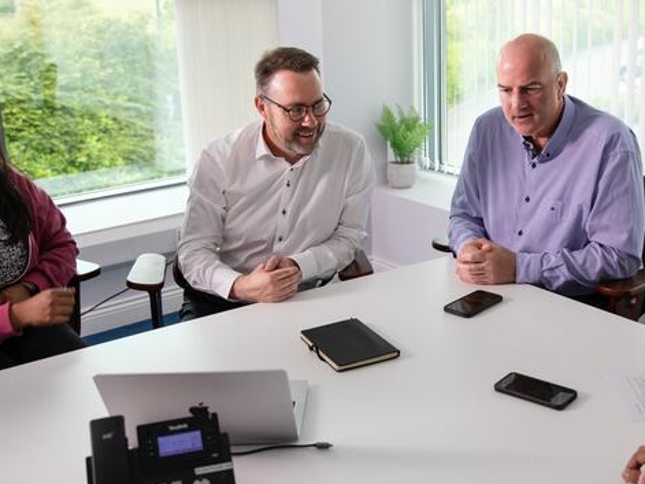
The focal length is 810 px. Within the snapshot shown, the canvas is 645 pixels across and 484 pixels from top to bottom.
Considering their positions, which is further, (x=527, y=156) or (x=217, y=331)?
(x=527, y=156)

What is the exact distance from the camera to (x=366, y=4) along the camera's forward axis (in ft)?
13.4

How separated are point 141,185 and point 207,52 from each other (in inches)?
31.8

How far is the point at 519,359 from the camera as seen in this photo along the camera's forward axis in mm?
1758

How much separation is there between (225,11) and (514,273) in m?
2.31

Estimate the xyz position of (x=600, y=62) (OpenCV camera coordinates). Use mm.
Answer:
(1175, -760, 3324)

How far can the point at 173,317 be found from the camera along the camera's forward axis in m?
4.00

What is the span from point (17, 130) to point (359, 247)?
1990 mm

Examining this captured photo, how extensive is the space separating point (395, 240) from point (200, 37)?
1400 millimetres

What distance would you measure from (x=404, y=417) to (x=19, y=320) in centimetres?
106

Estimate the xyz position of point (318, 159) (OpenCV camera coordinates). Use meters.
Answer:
(-0.01, -0.27, 2.72)

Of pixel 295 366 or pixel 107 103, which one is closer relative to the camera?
pixel 295 366

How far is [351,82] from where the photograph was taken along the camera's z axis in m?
4.10

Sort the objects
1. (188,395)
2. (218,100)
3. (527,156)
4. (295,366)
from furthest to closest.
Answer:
1. (218,100)
2. (527,156)
3. (295,366)
4. (188,395)

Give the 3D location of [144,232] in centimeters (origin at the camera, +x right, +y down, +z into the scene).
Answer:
(-81, -5, 381)

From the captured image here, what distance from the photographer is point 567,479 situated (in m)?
1.33

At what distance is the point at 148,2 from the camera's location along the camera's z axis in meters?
4.09

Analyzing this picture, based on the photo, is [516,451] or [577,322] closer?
[516,451]

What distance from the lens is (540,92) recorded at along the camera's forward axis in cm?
242

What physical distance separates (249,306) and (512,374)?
774mm

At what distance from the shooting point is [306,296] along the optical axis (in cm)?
221

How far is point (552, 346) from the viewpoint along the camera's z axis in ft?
5.96

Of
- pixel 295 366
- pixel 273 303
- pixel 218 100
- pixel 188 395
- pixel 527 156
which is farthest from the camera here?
pixel 218 100
